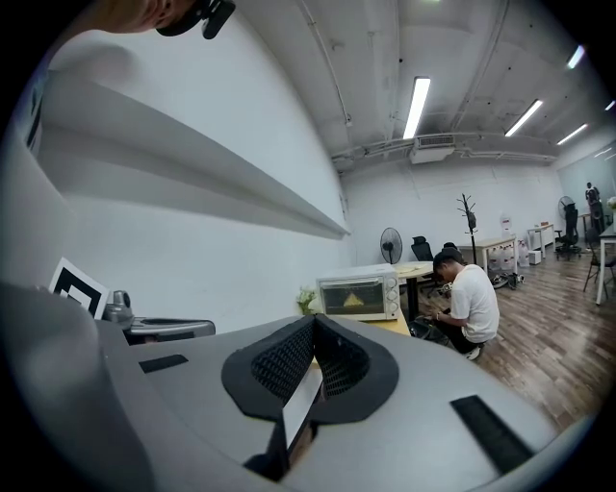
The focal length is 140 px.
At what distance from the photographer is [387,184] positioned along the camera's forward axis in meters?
3.25

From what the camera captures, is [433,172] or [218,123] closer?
[218,123]

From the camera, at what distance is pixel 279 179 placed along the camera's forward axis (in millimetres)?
608

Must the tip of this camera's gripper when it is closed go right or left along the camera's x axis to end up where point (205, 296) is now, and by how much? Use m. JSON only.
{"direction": "left", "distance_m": 0.329}

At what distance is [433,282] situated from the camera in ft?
8.68

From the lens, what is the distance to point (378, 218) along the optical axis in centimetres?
332.0

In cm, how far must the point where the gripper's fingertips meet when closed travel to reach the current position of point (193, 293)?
42.9

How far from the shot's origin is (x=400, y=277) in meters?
1.45

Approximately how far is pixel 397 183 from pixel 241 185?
374.3cm

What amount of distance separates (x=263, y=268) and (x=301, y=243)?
0.49 metres

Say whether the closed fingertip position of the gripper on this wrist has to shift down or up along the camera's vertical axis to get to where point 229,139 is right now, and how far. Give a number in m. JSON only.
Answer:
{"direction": "up", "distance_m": 0.368}

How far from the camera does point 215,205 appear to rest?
46.1cm

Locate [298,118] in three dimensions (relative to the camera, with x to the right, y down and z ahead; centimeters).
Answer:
(-13.5, -118.4, 111.1)

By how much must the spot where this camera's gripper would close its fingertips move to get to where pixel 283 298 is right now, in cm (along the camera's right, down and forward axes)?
(-15.9, 24.9, 66.8)

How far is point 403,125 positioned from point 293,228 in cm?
319.7

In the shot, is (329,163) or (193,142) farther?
(329,163)

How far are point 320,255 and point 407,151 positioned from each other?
3565 millimetres

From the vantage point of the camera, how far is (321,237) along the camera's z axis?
5.477 ft

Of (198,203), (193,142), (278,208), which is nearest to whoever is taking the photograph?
(193,142)

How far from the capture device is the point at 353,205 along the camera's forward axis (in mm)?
3569

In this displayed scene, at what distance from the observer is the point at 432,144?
2128 millimetres

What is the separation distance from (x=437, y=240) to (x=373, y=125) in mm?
2820

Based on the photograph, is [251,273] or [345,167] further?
[345,167]

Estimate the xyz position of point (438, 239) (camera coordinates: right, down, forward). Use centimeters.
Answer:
(289.7, -10.7, 275.3)

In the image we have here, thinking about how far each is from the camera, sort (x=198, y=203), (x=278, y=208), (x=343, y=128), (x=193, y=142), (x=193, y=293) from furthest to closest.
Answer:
(x=343, y=128)
(x=278, y=208)
(x=198, y=203)
(x=193, y=293)
(x=193, y=142)

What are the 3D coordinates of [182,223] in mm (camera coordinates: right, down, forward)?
(-385, -62, 341)

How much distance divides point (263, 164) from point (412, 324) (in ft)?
6.63
